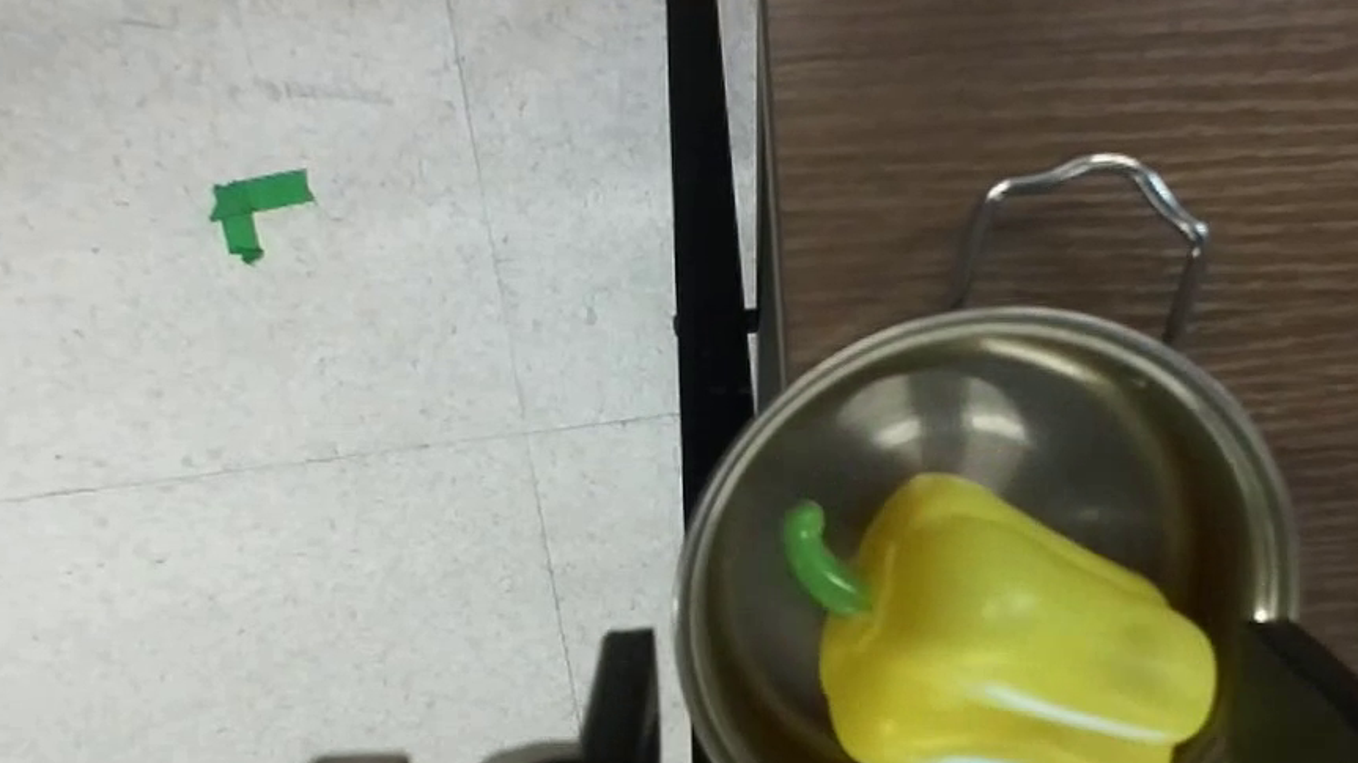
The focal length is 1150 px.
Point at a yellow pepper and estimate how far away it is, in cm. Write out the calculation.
Position in the image: (1014, 659)
Opposite edges: (821, 605), (1213, 684)
Size in the image = sqrt((1213 - 821)^2 + (684 - 605)^2) = 400 px
Real size ≈ 6.2 cm
Depth = focal length * real size / size in the image = 1150 * 6.2 / 400 = 17.8 cm
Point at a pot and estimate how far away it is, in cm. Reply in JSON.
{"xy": [1034, 400], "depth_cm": 18.8}
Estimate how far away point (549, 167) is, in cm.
82.5
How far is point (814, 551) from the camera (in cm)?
18.7
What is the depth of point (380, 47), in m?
0.801
